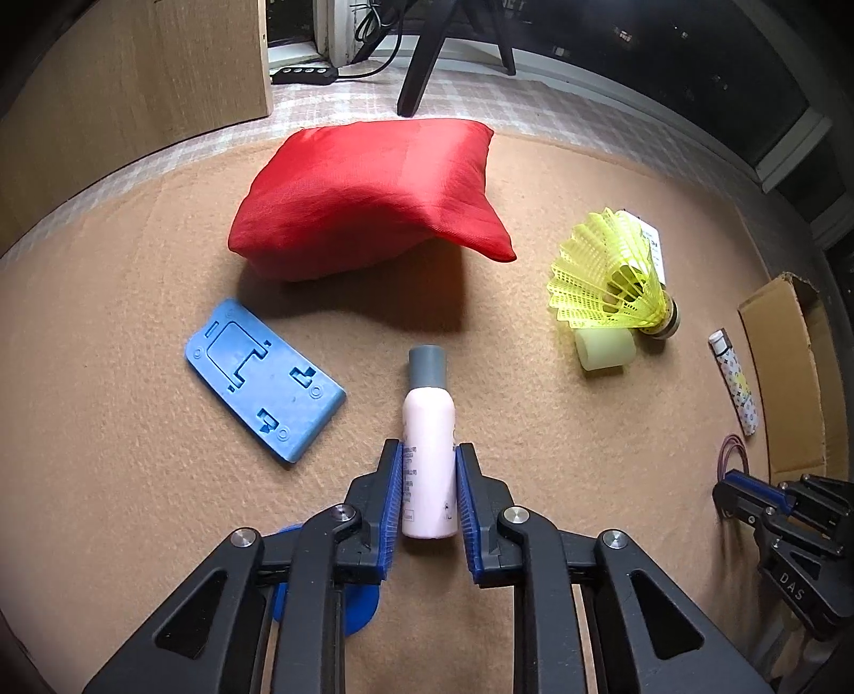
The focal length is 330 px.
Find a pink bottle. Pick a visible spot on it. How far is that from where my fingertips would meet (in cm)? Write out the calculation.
Where the fingertips would meet: pixel (427, 447), depth ≈ 13.1 cm
Pink bottle: pixel (430, 443), depth ≈ 11.0 cm
Forward = object depth − fingertip depth = 11.0 − 13.1 = -2.1 cm
Right of the fingertips ≈ 0.1 cm
Down from the fingertips ≈ -0.7 cm
Straight-line distance = √(forward² + right² + down²) = √((-2.1)² + 0.1² + (-0.7)²) = 2.2 cm
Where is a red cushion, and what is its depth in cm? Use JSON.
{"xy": [369, 198], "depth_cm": 10.5}
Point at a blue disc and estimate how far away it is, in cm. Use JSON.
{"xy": [360, 607], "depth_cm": 9.3}
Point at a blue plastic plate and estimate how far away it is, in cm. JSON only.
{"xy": [262, 379], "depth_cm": 12.0}
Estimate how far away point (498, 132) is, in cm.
20.0
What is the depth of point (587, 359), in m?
0.141
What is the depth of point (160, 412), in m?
0.114
